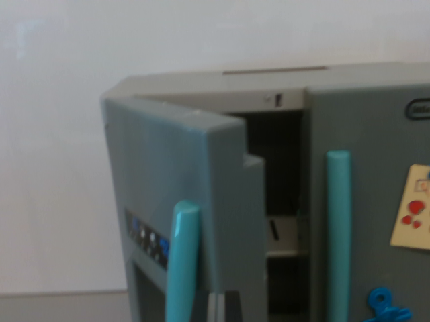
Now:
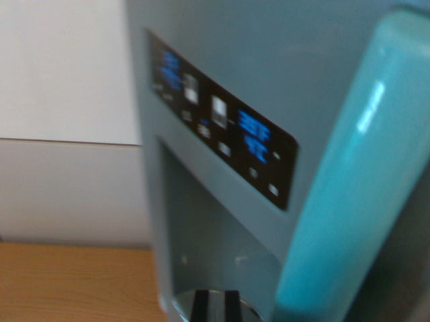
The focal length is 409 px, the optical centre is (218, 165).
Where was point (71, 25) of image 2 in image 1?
[76, 209]
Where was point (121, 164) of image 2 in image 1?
[108, 309]
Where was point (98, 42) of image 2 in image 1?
[94, 218]
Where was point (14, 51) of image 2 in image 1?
[35, 230]
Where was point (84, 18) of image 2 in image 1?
[85, 204]
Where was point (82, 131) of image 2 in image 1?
[80, 284]
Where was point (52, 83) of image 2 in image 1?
[60, 250]
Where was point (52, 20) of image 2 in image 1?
[64, 207]
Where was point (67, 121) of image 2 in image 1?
[69, 277]
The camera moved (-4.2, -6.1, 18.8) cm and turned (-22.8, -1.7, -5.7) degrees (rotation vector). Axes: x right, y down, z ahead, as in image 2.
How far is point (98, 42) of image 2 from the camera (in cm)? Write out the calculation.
In image 1: (94, 218)
Lens distortion: small
With the camera's turn undone = (94, 218) rotated by (22.8, 1.7, 5.7) degrees = (107, 40)
Parallax in x = 107 − 98 = 9 px, too small to triangulate
Depth ≈ 41.3 cm
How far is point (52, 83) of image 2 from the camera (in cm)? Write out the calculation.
In image 1: (60, 250)
Lens distortion: small
With the camera's turn undone = (60, 250) rotated by (22.8, 1.7, 5.7) degrees = (74, 70)
Parallax in x = 74 − 52 = 22 px
Pixels from centre = 74 − 218 = -144 px
Depth = (focal length × move right − pixels from centre × move ahead) / parallax = (409 × (-4.2) − (-144) × 18.8) / 22 = (-1717.8 − (-2707.2)) / 22 = 989.4 / 22 = 45.0 cm
